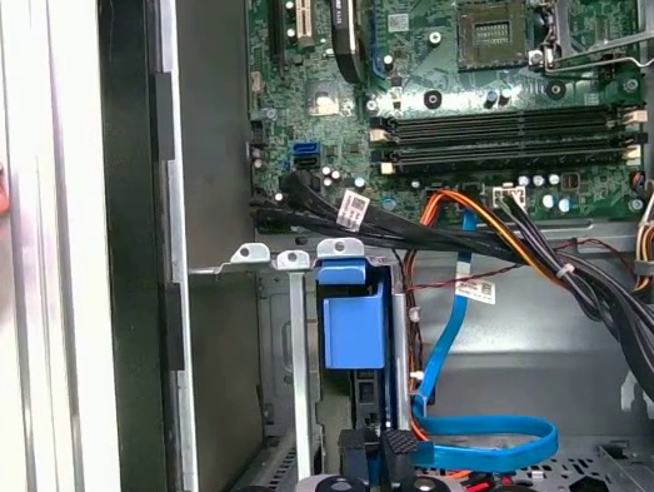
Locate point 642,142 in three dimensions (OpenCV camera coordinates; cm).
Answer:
(18.1, -6.0, 27.8)

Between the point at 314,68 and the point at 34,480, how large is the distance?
1.230 feet

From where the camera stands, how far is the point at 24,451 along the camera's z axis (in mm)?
384

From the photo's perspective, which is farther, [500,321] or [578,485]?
[500,321]

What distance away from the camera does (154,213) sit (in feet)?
0.582

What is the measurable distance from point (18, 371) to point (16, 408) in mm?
29

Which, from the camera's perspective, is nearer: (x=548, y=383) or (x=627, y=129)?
(x=627, y=129)

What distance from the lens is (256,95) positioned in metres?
0.336

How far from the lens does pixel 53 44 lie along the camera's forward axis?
387mm

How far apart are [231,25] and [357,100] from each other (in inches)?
3.52

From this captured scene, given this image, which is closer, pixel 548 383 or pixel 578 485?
pixel 578 485

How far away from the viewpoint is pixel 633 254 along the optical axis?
29.9 cm

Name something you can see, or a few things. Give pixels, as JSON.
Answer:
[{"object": "blue cable", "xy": [485, 458]}]

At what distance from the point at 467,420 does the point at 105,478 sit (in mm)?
295

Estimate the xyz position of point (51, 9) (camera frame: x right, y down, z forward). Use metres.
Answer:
(-0.210, -0.181, 0.388)

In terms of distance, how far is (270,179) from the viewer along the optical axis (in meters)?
0.332

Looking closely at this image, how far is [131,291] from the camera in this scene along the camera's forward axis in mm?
178

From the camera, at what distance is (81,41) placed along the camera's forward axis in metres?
0.383
